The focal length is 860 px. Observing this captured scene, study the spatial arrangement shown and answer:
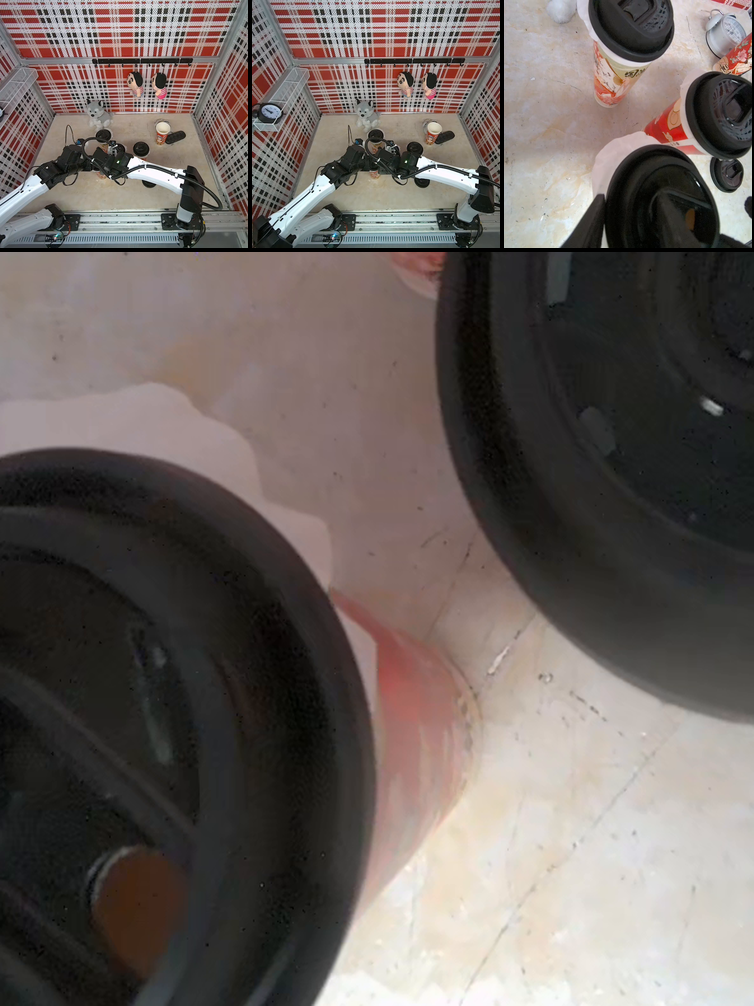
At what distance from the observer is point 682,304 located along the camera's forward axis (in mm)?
90

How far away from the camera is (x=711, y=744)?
10.14 inches

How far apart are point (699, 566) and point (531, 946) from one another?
20.7cm

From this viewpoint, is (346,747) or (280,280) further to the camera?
(280,280)

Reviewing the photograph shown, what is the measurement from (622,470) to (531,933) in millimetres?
208

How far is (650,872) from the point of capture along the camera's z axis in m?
0.260

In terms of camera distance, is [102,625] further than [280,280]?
No

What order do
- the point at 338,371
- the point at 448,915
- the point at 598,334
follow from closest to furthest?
1. the point at 598,334
2. the point at 448,915
3. the point at 338,371

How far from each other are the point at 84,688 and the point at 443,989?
0.669ft

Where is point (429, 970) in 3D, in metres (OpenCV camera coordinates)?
(0.018, 0.103, 0.277)

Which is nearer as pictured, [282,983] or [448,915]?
[282,983]

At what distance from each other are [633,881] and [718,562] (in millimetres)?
196

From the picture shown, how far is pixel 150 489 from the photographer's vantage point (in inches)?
4.47

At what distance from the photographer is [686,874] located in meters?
0.257

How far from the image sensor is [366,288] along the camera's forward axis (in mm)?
300

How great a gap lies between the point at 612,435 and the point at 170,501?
5.6 centimetres

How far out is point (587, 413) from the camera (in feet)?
0.303

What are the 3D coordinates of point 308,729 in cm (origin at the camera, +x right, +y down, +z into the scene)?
(-0.8, 1.2, 10.8)

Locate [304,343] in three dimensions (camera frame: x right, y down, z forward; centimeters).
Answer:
(-2.5, -9.4, 30.4)

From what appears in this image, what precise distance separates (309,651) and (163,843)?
0.091 ft

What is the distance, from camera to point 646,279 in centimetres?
9.1

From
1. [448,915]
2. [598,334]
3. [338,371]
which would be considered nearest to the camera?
[598,334]

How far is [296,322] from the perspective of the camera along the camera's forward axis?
30.6 cm
